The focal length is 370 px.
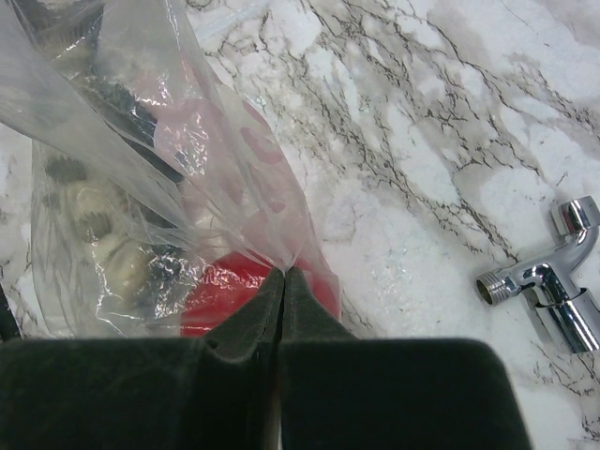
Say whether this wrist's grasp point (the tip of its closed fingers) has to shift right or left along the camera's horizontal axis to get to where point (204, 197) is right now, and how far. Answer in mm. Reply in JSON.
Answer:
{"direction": "left", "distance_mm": 57}

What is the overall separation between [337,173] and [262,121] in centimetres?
6.2

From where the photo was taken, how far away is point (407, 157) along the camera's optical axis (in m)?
0.238

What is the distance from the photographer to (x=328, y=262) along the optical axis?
23.7 centimetres

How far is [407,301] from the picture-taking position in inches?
9.14

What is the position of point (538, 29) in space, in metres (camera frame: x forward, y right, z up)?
(0.238, 0.155, 0.129)

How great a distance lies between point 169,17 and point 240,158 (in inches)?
4.47

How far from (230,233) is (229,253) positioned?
0.014 m

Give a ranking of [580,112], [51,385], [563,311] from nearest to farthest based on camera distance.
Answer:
[51,385] → [563,311] → [580,112]

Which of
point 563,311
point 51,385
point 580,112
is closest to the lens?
point 51,385

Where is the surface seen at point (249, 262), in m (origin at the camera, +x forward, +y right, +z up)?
(0.216, -0.031, -0.020)

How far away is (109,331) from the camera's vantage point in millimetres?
241

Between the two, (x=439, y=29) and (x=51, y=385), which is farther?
(x=439, y=29)

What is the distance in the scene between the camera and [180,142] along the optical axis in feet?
0.795

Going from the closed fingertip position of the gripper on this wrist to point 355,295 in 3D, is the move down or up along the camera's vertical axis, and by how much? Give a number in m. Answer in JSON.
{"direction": "down", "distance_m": 0.024}

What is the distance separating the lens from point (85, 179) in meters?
0.244

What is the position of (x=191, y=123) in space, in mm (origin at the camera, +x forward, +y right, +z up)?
(245, -74, 69)

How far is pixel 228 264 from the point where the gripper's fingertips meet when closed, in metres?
0.079

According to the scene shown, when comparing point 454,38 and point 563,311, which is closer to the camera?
point 563,311

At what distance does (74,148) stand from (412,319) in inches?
9.78

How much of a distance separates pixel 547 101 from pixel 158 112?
255mm

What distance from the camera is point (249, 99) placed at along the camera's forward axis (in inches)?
9.73

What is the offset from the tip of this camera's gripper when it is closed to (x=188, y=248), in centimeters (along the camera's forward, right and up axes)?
(8.2, -6.5, 0.6)

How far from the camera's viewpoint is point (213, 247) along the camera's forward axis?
0.229 metres

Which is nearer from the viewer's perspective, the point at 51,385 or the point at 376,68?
the point at 51,385

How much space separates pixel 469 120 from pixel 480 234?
74 mm

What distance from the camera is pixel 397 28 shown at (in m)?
0.244
